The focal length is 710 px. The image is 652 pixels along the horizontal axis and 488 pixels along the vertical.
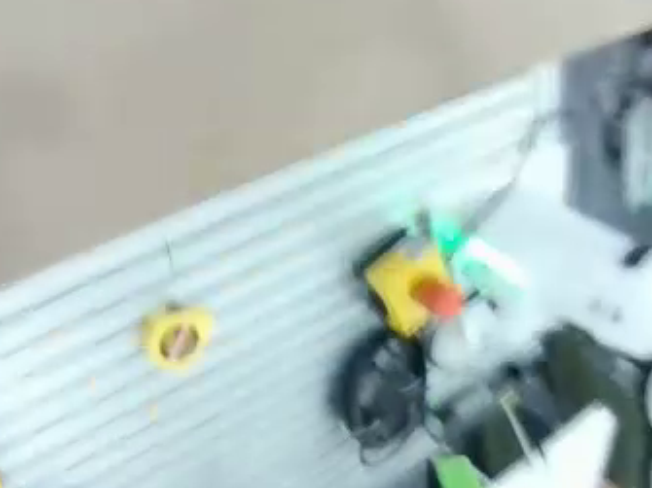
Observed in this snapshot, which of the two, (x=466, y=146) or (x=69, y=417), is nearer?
(x=69, y=417)

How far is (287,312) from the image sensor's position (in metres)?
0.718

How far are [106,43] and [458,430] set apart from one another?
79.8 centimetres

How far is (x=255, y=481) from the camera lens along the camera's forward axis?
2.633 ft

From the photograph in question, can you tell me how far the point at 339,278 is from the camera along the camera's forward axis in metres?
0.743

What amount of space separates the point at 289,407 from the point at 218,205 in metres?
0.278

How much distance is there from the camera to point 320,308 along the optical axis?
74.5 centimetres

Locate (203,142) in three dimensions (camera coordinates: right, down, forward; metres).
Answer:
(-0.073, -0.062, 0.421)

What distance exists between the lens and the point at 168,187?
1.369 feet

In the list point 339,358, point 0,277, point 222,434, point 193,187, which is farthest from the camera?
point 339,358

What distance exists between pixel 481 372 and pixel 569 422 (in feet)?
0.734

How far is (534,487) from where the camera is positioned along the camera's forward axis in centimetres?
105.2

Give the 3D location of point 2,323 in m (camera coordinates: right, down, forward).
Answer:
(-0.260, 0.063, 0.527)

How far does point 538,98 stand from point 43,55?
25.26 inches

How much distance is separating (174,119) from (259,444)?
18.94 inches

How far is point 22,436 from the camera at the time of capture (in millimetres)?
577

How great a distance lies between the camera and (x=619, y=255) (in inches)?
27.95

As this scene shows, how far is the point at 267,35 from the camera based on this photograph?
0.419m

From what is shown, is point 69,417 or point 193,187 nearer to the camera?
point 193,187

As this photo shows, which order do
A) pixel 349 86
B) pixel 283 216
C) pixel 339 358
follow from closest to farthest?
pixel 349 86 < pixel 283 216 < pixel 339 358

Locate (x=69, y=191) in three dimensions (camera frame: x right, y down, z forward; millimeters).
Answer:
(-142, -31, 377)

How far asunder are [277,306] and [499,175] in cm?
32.2

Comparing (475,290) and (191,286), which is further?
(475,290)
